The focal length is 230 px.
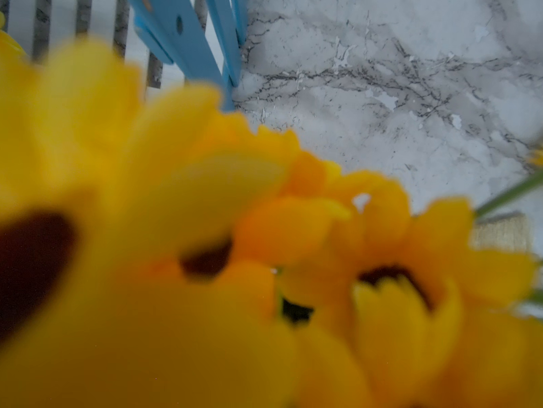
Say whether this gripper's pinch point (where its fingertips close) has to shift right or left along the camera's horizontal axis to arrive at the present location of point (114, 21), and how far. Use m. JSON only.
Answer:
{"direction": "left", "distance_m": 0.131}

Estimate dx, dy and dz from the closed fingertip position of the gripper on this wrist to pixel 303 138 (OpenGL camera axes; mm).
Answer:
(31, 108, -122)

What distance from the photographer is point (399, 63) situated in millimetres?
216

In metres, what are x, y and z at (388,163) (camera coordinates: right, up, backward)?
(0.114, 0.037, -0.224)

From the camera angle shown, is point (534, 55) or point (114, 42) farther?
point (534, 55)

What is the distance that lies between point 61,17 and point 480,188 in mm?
406

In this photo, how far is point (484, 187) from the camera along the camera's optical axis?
232 mm

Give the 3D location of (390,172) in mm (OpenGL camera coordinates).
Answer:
(117, 29, -225)

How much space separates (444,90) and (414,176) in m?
0.08

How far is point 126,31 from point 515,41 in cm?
36.2

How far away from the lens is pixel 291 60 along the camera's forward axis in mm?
210

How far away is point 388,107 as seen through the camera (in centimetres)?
22.0

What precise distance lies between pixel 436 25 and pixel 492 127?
10.7 cm

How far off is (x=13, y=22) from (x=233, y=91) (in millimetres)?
181

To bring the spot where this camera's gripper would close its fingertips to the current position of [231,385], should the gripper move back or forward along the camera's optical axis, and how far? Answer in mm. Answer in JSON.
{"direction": "back", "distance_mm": 56}

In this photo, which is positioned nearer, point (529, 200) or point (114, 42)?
point (114, 42)

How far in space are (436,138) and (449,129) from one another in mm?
16

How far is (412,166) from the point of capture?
0.742 ft

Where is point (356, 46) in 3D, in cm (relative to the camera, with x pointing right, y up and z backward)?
(7.9, 13.7, -21.3)

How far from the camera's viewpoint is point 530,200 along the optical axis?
0.23m

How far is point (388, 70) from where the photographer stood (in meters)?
0.22

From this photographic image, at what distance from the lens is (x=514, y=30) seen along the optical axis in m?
0.22

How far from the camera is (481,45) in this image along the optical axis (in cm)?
21.9

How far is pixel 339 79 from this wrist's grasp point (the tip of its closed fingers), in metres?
0.21
